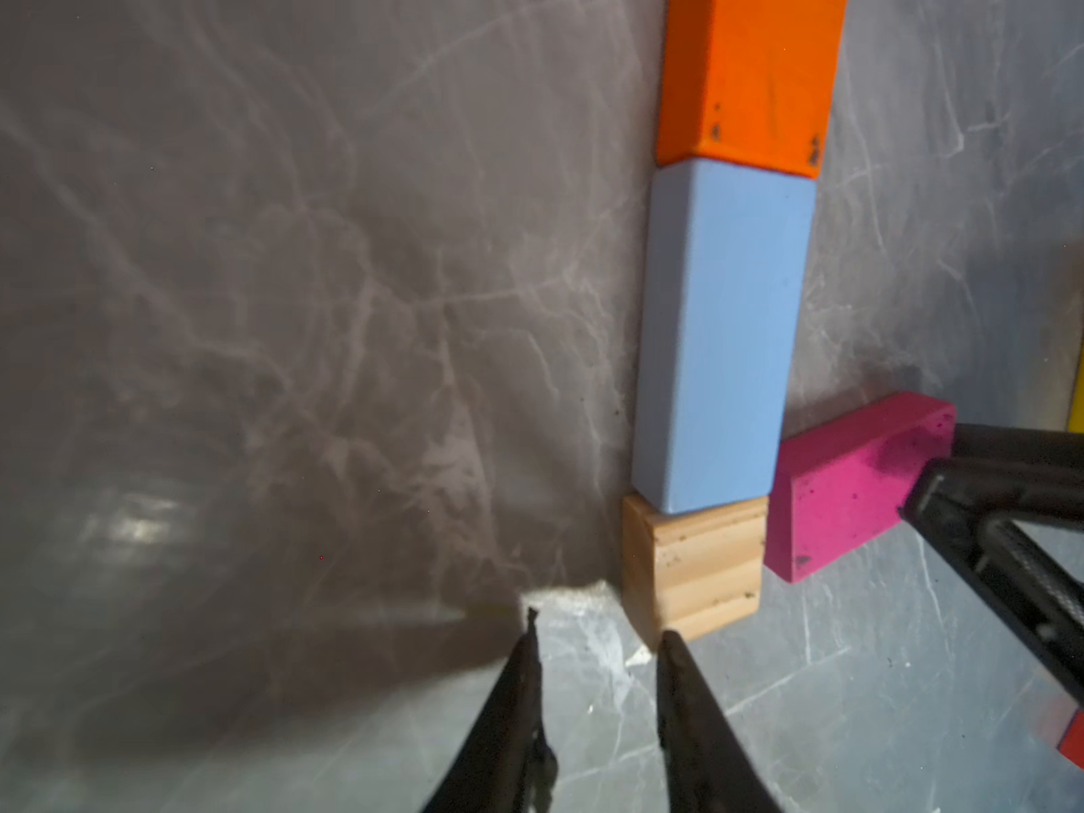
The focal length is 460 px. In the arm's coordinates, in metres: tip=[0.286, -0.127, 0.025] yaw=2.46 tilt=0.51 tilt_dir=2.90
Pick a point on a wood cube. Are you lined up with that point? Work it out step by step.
Wood cube: at (696, 563)
Spot straight below the gripper: (580, 621)
Offset right in the image ≈ 0.020 m
Offset up in the image ≈ 0.017 m
Image right, in the arm's axes = (cos(yaw), sin(yaw)) = (cos(2.46), sin(2.46)) = (-0.777, 0.630)
Image up, in the arm's axes = (-sin(yaw), cos(yaw)) = (-0.630, -0.777)
Move = offset right × image right + offset up × image up = 0.020 × (-0.777, 0.630) + 0.017 × (-0.630, -0.777) = (-0.026, -0.001) m
Goal = tip + move = (0.286, -0.127) + (-0.026, -0.001) = (0.260, -0.128) m
Length of the move = √((-0.026)² + (-0.001)²) = 0.026 m
Lined up (within 0.02 m)? 0.026 ≥ 0.02, so no
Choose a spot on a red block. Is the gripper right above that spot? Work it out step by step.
Red block: at (1082, 742)
Spot straight below the gripper: (580, 621)
Offset right in the image ≈ 0.355 m
Offset up in the image ≈ -0.213 m
Image right, in the arm's axes = (cos(yaw), sin(yaw)) = (cos(2.46), sin(2.46)) = (-0.777, 0.630)
Image up, in the arm's axes = (-sin(yaw), cos(yaw)) = (-0.630, -0.777)
Move = offset right × image right + offset up × image up = 0.355 × (-0.777, 0.630) + (-0.213) × (-0.630, -0.777) = (-0.142, 0.389) m
Goal = tip + move = (0.286, -0.127) + (-0.142, 0.389) = (0.144, 0.262) m
Length of the move = √((-0.142)² + 0.389²) = 0.414 m
Lined up (within 0.02 m)? 0.414 ≥ 0.02, so no
